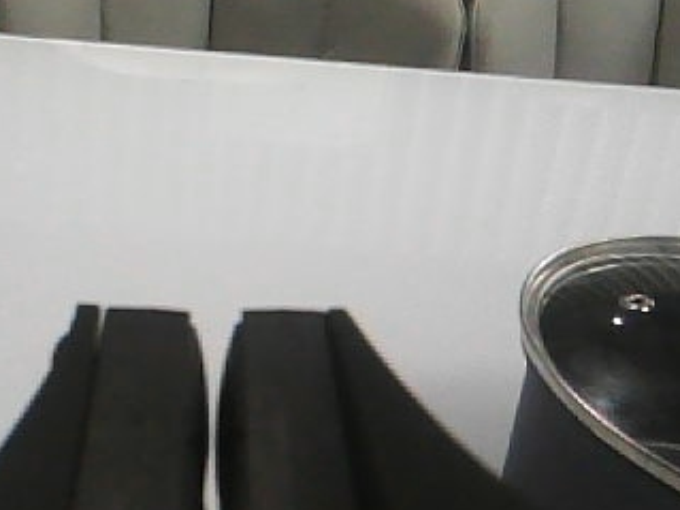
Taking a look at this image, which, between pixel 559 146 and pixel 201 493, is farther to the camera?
pixel 559 146

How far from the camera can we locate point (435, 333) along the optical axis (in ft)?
1.680

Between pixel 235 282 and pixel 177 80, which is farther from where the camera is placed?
pixel 177 80

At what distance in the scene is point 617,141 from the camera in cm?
78.9

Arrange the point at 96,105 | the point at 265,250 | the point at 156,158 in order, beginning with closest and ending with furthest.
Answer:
the point at 265,250 → the point at 156,158 → the point at 96,105

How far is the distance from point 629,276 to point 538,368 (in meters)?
0.094

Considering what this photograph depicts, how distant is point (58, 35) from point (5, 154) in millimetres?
425

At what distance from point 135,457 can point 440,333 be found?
42.8 cm

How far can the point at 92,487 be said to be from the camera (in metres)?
0.086

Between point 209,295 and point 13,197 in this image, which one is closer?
point 209,295

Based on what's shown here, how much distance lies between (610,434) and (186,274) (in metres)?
0.272

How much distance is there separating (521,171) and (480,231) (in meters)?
0.104

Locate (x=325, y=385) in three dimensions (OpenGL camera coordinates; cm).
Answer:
(-0.2, -1.3, -10.5)

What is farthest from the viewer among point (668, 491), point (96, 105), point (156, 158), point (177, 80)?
point (177, 80)

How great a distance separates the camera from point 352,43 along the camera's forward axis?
3.578 ft

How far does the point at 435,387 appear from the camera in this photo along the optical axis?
472 mm

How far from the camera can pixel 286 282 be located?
53.5 cm

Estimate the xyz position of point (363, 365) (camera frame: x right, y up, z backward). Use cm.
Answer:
(0.2, -1.1, -10.5)

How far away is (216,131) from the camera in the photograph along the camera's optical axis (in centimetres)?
70.1

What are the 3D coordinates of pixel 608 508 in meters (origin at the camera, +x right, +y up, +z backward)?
(0.073, -0.069, -0.312)

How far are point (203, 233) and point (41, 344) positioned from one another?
0.450ft

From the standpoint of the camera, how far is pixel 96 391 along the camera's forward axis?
98 mm

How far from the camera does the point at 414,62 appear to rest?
1.067m
